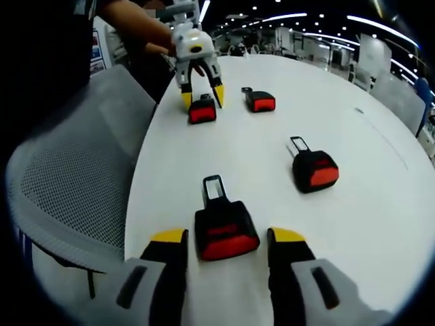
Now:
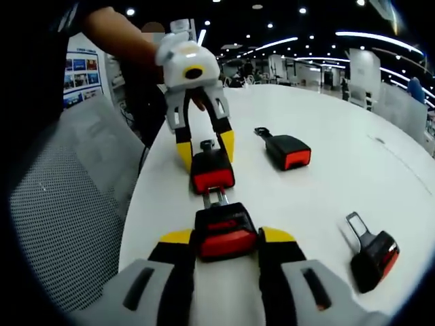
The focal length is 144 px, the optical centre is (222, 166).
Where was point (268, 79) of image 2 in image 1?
[273, 50]
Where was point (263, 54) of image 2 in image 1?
[270, 26]
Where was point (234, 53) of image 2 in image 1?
[239, 22]
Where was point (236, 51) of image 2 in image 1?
[241, 21]
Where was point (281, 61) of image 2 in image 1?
[288, 34]
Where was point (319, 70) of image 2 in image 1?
[328, 48]
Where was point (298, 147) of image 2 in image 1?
[265, 96]
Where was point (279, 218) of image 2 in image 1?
[243, 135]
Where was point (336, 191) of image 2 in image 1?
[292, 127]
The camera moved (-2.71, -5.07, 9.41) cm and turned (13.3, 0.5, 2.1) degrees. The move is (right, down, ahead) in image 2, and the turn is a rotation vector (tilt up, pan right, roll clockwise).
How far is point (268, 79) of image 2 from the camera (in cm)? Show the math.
Same point in image 1: (273, 50)
Lens distortion: too large to triangulate
Depth by eye ≈ 446.2 cm
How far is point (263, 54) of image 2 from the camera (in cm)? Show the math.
Same point in image 1: (270, 26)
Lens distortion: too large to triangulate
Depth by eye ≈ 442.4 cm
